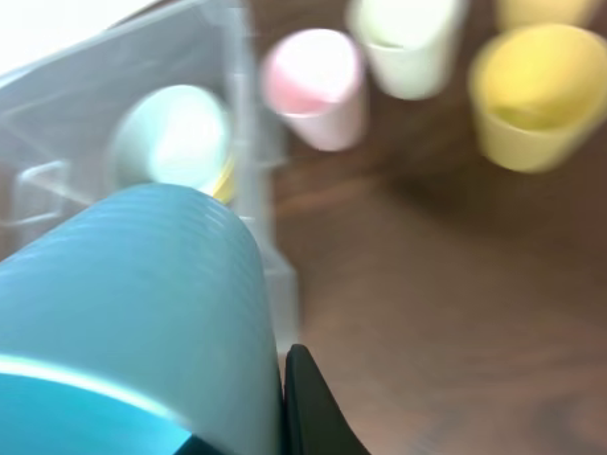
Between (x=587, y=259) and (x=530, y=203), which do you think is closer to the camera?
(x=587, y=259)

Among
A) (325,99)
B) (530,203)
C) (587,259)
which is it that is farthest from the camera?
(325,99)

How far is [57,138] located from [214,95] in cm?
18.4

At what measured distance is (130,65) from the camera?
14.39 inches

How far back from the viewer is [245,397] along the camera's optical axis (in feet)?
0.22

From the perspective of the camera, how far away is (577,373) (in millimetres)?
290

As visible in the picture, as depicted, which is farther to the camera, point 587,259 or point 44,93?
point 44,93

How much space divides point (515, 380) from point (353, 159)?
20.7 cm

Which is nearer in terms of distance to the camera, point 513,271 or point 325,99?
point 513,271

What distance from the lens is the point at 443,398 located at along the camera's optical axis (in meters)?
0.31

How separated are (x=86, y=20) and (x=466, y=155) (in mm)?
474

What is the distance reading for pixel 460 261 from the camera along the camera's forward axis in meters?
0.33

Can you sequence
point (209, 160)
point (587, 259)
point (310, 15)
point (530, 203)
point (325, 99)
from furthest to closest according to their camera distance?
point (310, 15) → point (209, 160) → point (325, 99) → point (530, 203) → point (587, 259)

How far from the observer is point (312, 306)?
35.4cm

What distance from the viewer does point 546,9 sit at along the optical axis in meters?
0.34

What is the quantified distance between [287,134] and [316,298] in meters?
0.16

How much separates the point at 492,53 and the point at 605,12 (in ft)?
0.46

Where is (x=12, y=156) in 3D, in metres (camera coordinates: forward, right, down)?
(0.467, -0.335, -0.081)

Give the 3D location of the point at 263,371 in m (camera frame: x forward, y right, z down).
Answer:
(0.079, -0.007, 0.026)

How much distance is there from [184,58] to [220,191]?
0.395 feet

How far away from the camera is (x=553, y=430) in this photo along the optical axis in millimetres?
285

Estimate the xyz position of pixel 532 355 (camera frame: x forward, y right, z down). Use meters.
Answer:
(0.300, 0.154, 0.086)

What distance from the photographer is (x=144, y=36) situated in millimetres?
340
